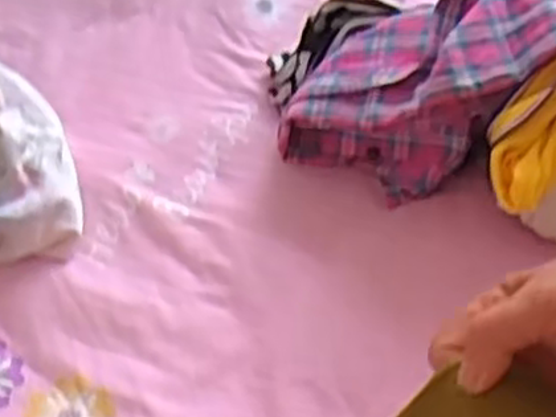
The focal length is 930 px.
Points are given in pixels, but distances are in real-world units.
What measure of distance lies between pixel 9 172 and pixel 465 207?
396 millimetres

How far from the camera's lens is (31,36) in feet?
3.325

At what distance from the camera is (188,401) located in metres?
0.744

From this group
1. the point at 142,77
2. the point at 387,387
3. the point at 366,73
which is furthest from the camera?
the point at 142,77

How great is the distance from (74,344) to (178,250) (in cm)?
12.2

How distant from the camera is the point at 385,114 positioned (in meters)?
0.798

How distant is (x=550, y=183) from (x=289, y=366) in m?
0.252

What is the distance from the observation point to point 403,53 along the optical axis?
0.818 m

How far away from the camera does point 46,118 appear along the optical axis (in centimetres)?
86.7

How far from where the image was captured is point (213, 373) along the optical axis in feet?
2.481

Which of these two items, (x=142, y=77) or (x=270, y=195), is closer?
(x=270, y=195)

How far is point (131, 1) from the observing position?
1.014m

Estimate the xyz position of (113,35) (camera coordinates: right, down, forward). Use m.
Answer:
(-0.179, -0.188, 1.002)

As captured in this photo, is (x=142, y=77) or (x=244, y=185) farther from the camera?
(x=142, y=77)

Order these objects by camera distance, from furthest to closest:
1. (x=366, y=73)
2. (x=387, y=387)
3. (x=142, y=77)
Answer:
(x=142, y=77) → (x=366, y=73) → (x=387, y=387)

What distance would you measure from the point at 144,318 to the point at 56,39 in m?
0.380

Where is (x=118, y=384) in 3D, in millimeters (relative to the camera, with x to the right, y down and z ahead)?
(-129, 142, 752)

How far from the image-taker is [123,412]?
0.737m

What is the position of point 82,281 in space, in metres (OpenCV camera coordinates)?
(-0.168, 0.063, 0.797)

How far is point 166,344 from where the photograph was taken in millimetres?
771

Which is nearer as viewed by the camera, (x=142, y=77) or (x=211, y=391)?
(x=211, y=391)

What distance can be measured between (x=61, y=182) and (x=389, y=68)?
30.6 cm

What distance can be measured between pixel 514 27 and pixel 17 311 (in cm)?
48.0
